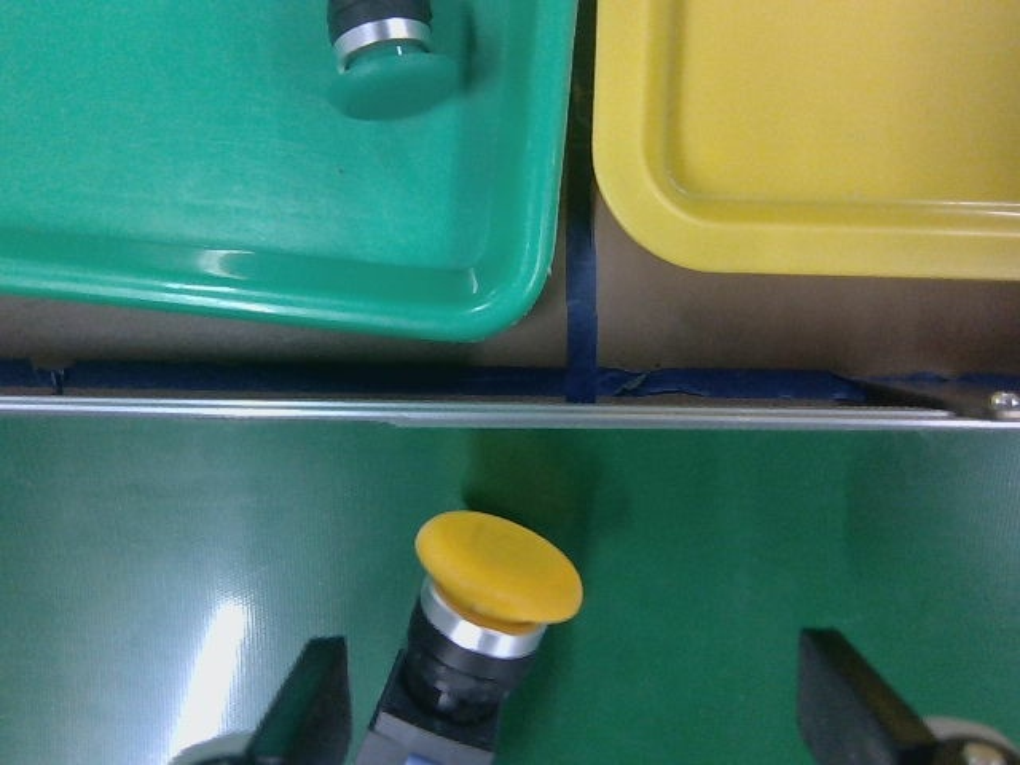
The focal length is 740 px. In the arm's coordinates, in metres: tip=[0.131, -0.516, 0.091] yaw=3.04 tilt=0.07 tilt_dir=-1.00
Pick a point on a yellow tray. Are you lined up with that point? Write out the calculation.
Yellow tray: at (781, 136)
Going straight down, the gripper lands at: (566, 633)
Offset right in the image ≈ 0.071 m
Offset up in the image ≈ 0.129 m
Image right, in the arm's axes = (cos(yaw), sin(yaw)) = (cos(3.04), sin(3.04)) = (-0.995, 0.101)
Image up, in the arm's axes = (-sin(yaw), cos(yaw)) = (-0.101, -0.995)
Move = offset right × image right + offset up × image up = 0.071 × (-0.995, 0.101) + 0.129 × (-0.101, -0.995) = (-0.084, -0.121) m
Goal = tip + move = (0.131, -0.516) + (-0.084, -0.121) = (0.047, -0.637) m
Length of the move = √((-0.084)² + (-0.121)²) = 0.147 m
Lined up (within 0.02 m)? 0.147 ≥ 0.02, so no
